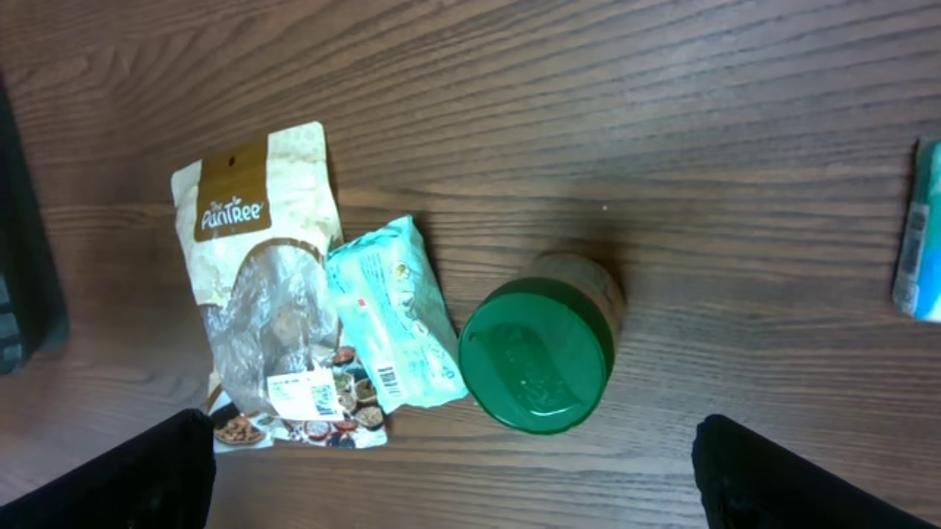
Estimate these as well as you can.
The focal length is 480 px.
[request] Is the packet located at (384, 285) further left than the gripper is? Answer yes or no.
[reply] Yes
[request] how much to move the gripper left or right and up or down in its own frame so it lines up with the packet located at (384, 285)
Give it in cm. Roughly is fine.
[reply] Left by 5 cm / down by 6 cm
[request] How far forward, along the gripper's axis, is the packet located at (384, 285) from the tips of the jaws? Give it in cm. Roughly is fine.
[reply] Around 18 cm
